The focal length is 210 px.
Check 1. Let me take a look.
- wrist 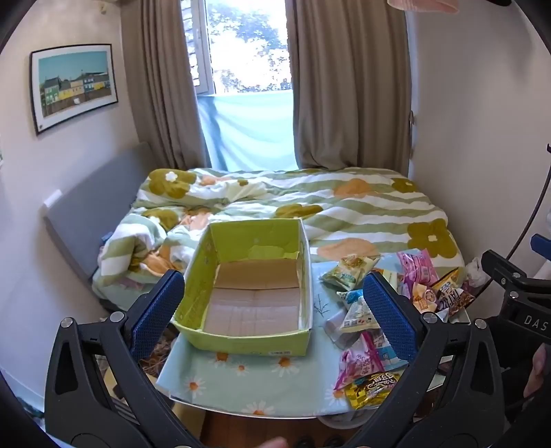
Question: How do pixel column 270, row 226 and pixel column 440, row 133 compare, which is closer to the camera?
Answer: pixel column 270, row 226

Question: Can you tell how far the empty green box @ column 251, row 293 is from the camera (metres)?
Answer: 0.516 meters

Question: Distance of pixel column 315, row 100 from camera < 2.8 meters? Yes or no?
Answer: yes

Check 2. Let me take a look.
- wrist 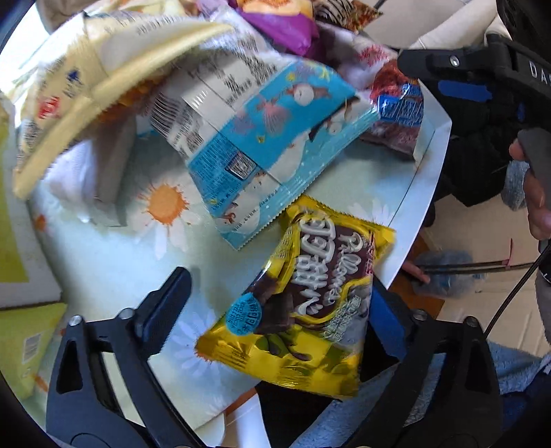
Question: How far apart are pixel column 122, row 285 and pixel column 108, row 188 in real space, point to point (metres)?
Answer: 0.063 meters

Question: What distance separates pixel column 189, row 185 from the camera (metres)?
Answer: 0.126 meters

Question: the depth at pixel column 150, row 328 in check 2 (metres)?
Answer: 0.061 meters

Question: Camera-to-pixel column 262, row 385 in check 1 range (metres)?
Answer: 0.319 meters

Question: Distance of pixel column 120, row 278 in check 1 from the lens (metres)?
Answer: 0.724 meters

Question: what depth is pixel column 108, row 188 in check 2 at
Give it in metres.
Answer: 0.106 meters

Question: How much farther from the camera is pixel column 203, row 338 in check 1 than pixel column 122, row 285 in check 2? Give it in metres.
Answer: 0.224 meters

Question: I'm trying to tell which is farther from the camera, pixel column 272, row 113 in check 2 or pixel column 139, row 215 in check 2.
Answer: pixel column 139, row 215 in check 2

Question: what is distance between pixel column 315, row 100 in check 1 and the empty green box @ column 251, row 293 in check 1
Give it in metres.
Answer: 1.259 meters

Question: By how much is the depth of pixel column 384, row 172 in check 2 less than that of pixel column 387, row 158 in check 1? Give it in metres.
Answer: 1.383 meters

